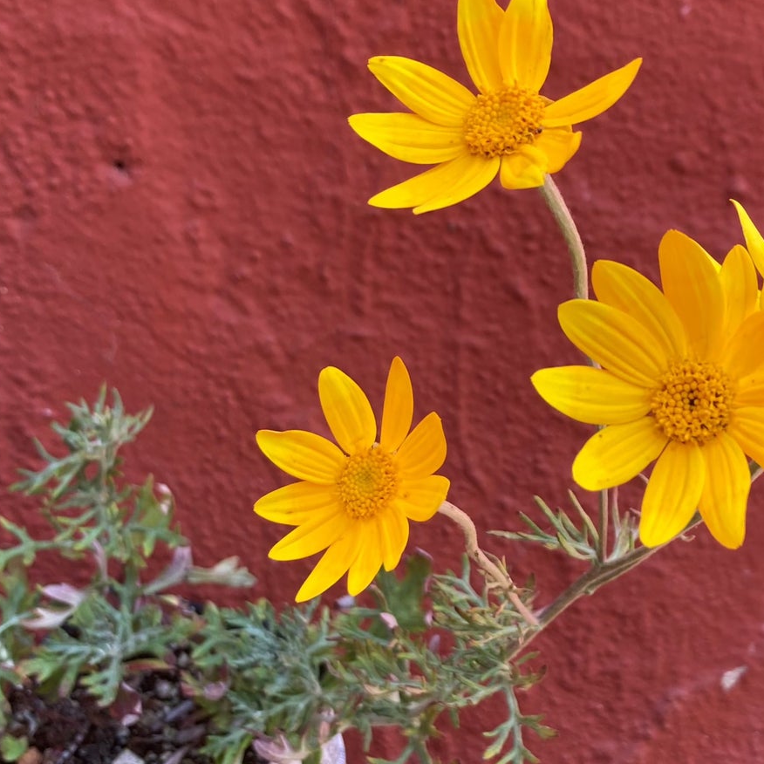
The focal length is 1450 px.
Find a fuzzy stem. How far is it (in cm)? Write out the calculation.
Pixel: (604, 574)
Opposite edges: (516, 652), (759, 473)
Size in pixels = √((759 − 516)² + (652 − 473)²) = 302 px
Physical size ≈ 8.3 cm
Distance from the camera = focal length × physical size / size in pixels = 1450 × 8.3 / 302 = 39.9 cm
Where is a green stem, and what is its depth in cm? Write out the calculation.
Pixel: (578, 294)
Opposite edges: (548, 173), (604, 559)
Size in pixels = √((604 − 548)² + (559 − 173)²) = 390 px
Physical size ≈ 10.2 cm
Distance from the camera = focal length × physical size / size in pixels = 1450 × 10.2 / 390 = 37.9 cm
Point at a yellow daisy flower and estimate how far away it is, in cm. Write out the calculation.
Pixel: (689, 389)
Opposite edges: (598, 262), (745, 529)
Size in pixels = √((745 − 598)² + (529 − 262)²) = 305 px
Physical size ≈ 7.7 cm
Distance from the camera = focal length × physical size / size in pixels = 1450 × 7.7 / 305 = 36.6 cm
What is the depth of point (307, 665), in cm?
46.7
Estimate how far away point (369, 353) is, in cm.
59.2
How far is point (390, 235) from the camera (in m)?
0.582
